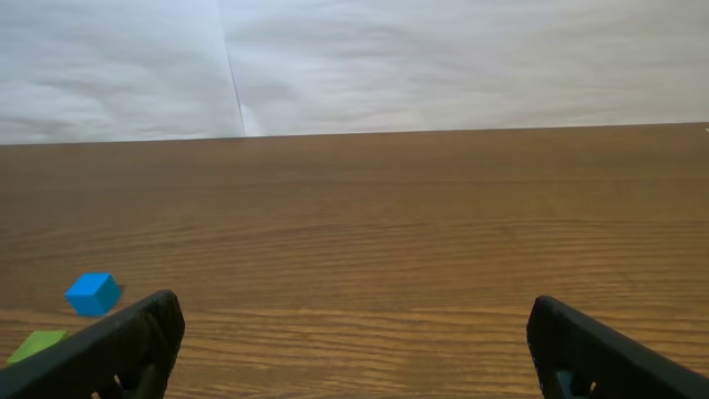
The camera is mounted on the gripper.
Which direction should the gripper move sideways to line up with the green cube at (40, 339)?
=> left
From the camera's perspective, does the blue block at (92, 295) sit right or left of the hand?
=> left
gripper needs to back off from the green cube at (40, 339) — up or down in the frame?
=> up
